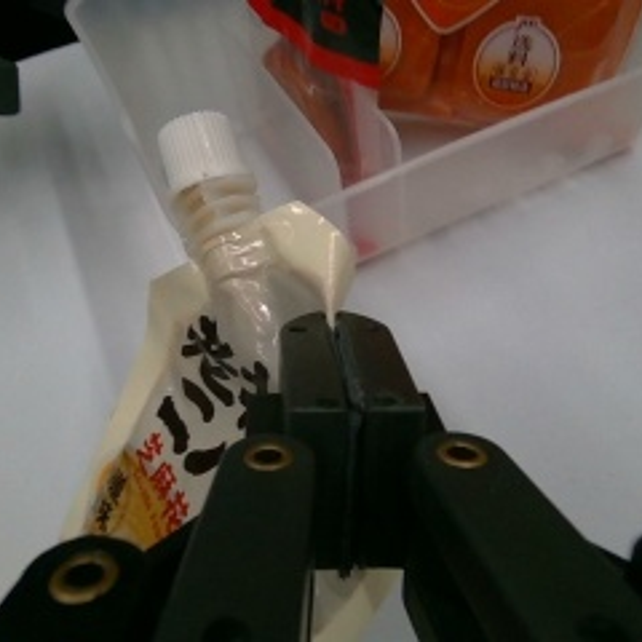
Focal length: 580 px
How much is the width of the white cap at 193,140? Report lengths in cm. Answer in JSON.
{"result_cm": 2.1}

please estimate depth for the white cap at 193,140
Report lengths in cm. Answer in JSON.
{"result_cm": 15.3}

